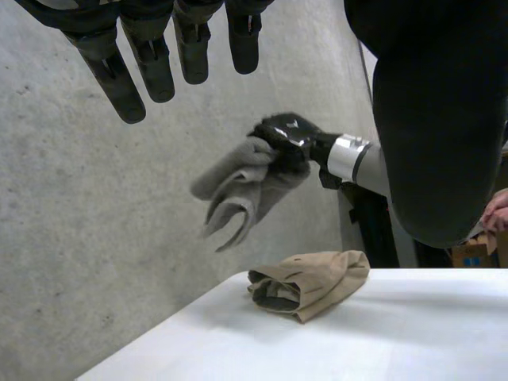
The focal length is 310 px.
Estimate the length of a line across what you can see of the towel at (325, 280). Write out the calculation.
Actual span ≈ 26.6 cm
Edge pixels: (255, 303), (369, 266)
Span in pixels = √((369 - 255)² + (303 - 266)²) = 120 px
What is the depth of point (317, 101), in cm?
172.0
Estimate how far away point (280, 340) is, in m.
0.549
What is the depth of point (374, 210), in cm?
192.4
